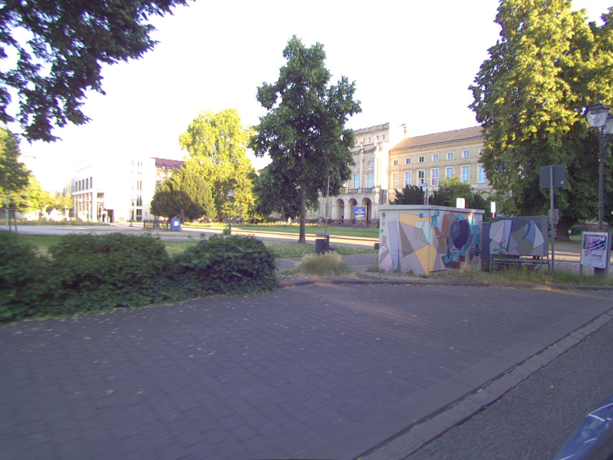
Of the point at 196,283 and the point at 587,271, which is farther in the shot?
the point at 587,271

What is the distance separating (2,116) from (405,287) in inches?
454

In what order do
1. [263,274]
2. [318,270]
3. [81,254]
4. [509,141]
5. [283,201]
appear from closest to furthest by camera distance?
[81,254]
[263,274]
[318,270]
[283,201]
[509,141]

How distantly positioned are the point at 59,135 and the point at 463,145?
3067 inches

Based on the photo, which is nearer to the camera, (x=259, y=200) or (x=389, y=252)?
(x=389, y=252)

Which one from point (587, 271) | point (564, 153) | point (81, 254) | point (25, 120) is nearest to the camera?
point (81, 254)

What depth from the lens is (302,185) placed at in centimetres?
1793

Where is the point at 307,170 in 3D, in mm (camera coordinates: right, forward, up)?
(26, 17869, 2711)

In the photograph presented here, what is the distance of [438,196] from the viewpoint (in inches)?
1612

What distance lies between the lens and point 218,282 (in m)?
6.89

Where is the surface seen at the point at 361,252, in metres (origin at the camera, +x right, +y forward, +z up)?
(2.21, 15.39, -0.86)

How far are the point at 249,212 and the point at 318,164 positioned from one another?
3.87 meters

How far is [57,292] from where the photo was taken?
5354 millimetres

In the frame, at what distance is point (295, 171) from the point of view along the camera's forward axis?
61.6 ft

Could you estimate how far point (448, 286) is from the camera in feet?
27.7

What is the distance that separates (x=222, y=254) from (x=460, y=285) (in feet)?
17.3

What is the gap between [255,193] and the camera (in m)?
17.3

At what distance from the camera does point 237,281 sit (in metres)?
7.16

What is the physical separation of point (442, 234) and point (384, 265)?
1711 millimetres

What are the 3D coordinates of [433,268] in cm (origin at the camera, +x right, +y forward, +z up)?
(313, 950, -91)

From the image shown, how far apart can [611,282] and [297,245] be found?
407 inches

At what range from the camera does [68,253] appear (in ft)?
19.1

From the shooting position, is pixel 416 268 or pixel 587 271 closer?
pixel 416 268
